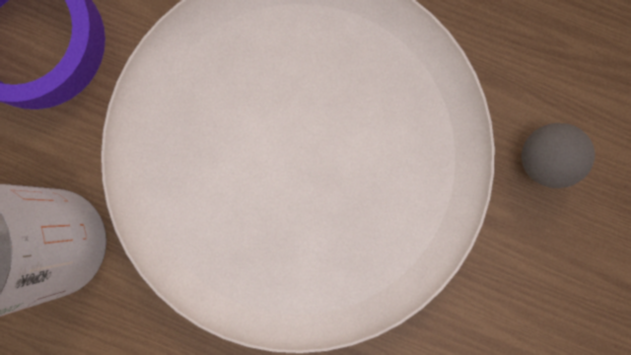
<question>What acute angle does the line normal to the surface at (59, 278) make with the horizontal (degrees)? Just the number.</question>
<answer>0</answer>
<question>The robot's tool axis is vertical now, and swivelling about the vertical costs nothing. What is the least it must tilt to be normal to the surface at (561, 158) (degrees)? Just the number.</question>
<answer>22</answer>
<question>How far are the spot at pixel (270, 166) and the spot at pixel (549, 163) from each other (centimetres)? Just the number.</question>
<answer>17.9</answer>
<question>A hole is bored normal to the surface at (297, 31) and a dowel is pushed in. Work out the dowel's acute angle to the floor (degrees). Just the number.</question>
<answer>90</answer>
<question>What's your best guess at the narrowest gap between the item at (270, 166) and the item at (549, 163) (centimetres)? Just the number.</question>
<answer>2.2</answer>
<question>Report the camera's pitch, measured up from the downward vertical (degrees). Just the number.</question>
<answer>4</answer>
